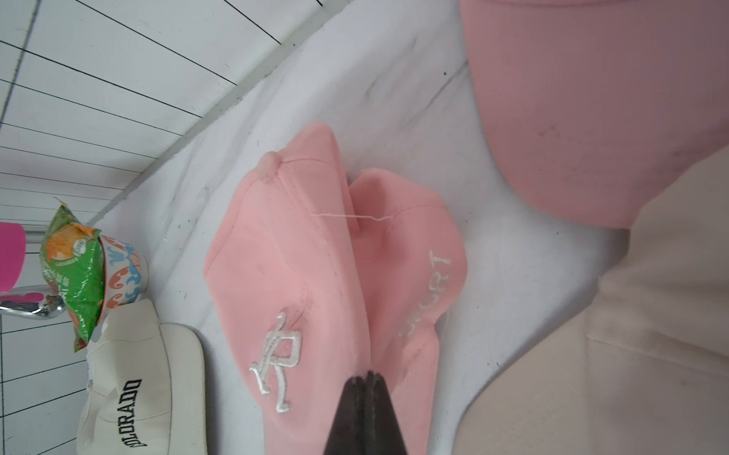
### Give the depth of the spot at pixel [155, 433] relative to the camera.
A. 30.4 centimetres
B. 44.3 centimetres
A. 30.4 centimetres

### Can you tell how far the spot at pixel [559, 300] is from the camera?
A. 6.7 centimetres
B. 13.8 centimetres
B. 13.8 centimetres

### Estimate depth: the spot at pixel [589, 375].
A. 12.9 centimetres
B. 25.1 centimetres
A. 12.9 centimetres

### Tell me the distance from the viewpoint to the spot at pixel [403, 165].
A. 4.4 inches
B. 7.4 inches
B. 7.4 inches

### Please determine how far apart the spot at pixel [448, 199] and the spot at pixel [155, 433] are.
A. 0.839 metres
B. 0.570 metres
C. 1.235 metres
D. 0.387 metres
D. 0.387 metres

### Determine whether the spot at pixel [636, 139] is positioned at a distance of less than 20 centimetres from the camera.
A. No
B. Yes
B. Yes

